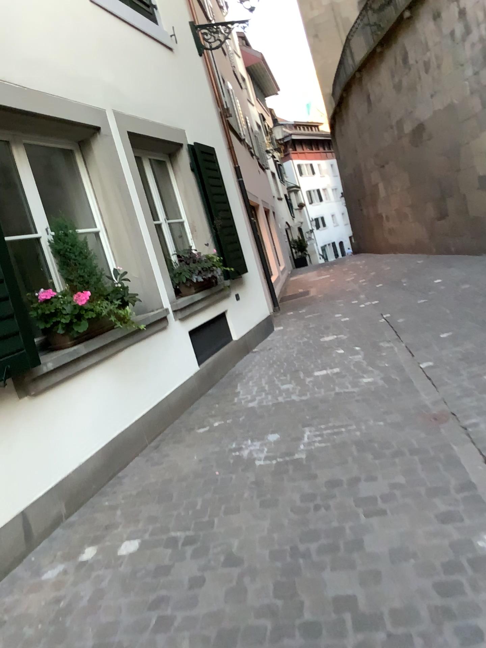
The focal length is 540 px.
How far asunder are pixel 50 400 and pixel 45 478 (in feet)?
1.43

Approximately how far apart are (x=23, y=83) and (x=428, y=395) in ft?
11.0

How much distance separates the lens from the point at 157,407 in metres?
4.12

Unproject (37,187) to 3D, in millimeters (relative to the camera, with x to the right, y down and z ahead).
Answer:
(-1527, -972, 4027)

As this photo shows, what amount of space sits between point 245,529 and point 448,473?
3.32 feet

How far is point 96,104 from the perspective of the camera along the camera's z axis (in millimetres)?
4168

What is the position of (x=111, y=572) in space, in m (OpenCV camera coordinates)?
(-0.58, 1.13, 2.38)

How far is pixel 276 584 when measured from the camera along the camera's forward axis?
6.72 feet

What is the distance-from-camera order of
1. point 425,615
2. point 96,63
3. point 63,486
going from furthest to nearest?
point 96,63, point 63,486, point 425,615

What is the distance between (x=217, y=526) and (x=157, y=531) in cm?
32

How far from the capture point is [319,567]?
2094 mm

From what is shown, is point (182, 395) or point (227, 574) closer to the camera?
point (227, 574)

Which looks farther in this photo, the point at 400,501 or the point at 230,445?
the point at 230,445

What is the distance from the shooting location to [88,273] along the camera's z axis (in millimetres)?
3678

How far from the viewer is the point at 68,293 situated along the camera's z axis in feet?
11.6

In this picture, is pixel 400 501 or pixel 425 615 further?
pixel 400 501

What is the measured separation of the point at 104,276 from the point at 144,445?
127 centimetres

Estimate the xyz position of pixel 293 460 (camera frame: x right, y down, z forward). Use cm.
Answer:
(30, 83, 311)

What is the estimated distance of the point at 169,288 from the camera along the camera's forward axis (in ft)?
15.6

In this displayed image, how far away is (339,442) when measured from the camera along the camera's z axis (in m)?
3.22

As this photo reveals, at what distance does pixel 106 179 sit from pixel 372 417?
8.99 ft

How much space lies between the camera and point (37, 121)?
12.0 feet

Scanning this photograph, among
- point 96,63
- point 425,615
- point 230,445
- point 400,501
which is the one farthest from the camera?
point 96,63
